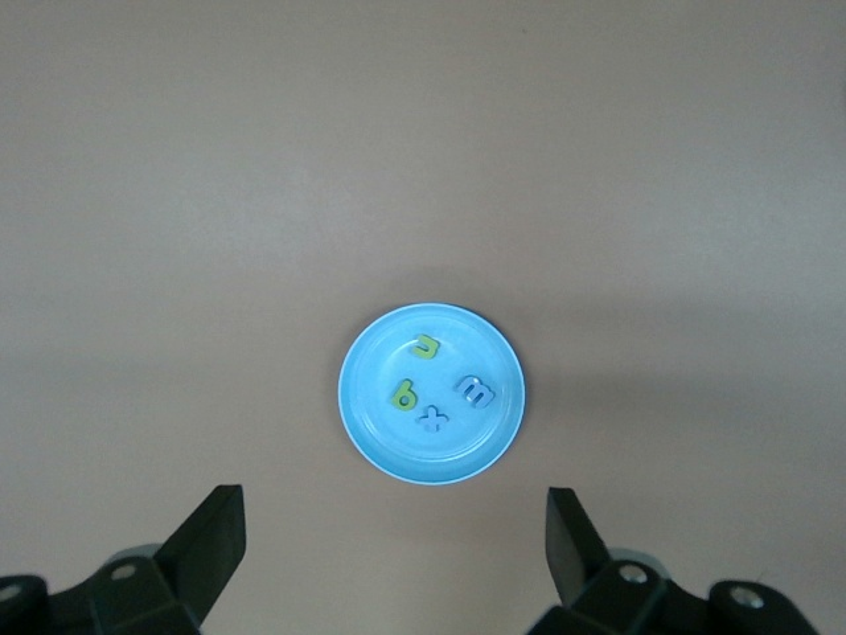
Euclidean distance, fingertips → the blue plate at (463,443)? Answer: 418 mm.
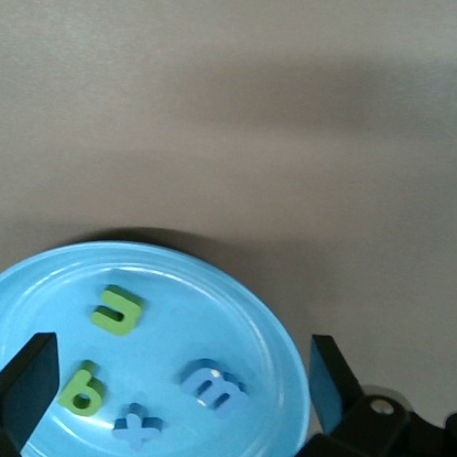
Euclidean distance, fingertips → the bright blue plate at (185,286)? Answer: 68 mm.
